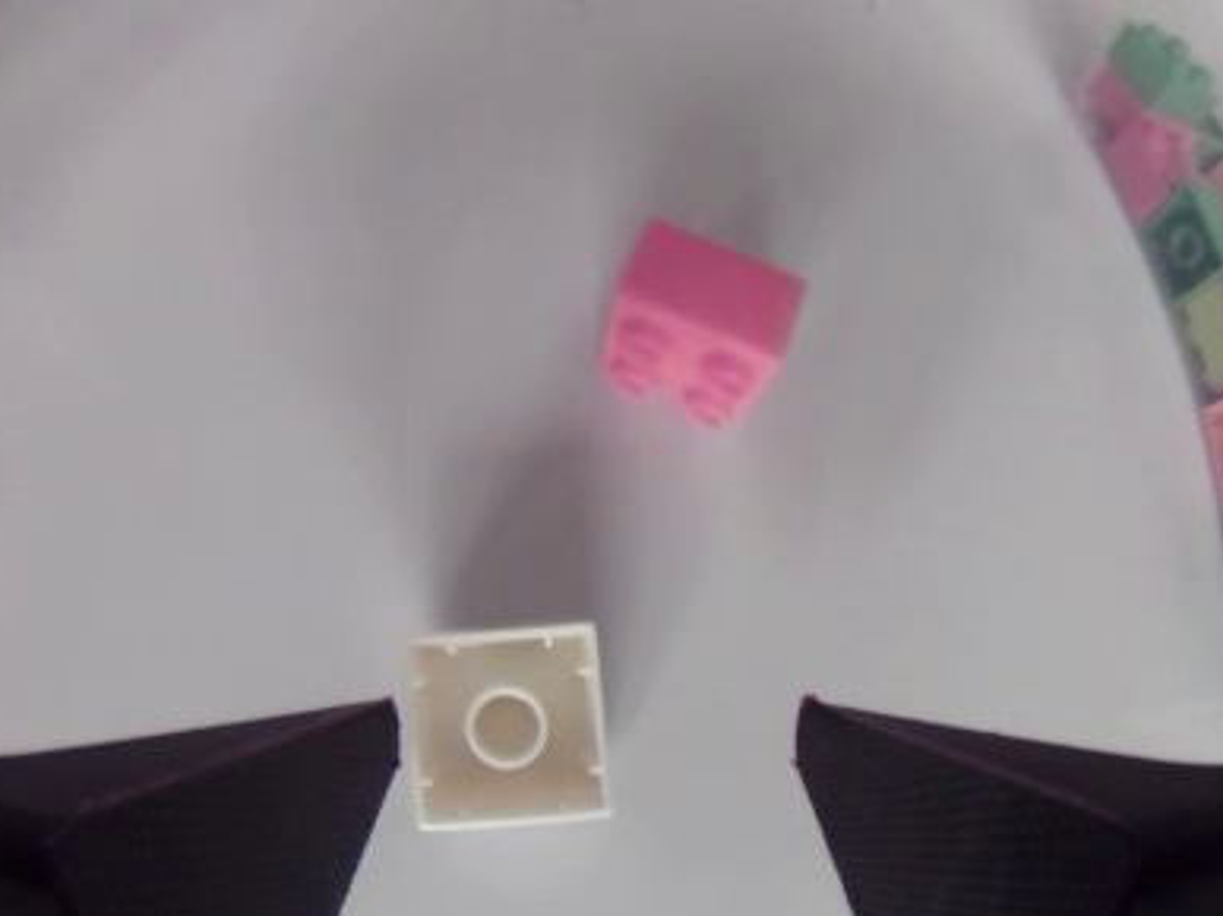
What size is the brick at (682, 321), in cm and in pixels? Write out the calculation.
Real size: about 3.1 cm
Opposite edges: (616, 293), (782, 364)
Size in pixels = sqrt((782 - 616)^2 + (364 - 293)^2) = 181 px
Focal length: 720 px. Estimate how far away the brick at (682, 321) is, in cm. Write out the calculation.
Distance = focal length * real size / size in pixels = 720 * 3.1 / 181 = 12.3 cm
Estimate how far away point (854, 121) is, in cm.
17.3
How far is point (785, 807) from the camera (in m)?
0.134
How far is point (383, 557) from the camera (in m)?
0.136
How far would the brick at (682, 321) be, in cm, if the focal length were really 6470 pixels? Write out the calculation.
Distance = focal length * real size / size in pixels = 6470 * 3.1 / 181 = 110.8 cm
